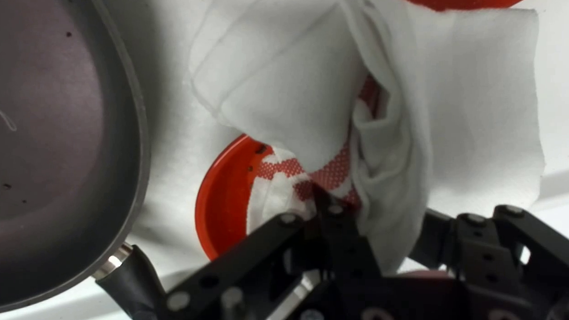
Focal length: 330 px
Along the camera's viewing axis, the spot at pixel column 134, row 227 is 0.29 meters out.
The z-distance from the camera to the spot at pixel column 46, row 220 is 0.27 meters.
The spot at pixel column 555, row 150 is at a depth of 0.28 meters.
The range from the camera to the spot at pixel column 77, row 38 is 0.21 meters.
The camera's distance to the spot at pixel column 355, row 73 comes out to 0.13 meters.
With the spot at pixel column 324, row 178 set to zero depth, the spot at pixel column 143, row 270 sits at 0.12 meters.
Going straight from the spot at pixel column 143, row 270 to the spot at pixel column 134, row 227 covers 0.05 meters.
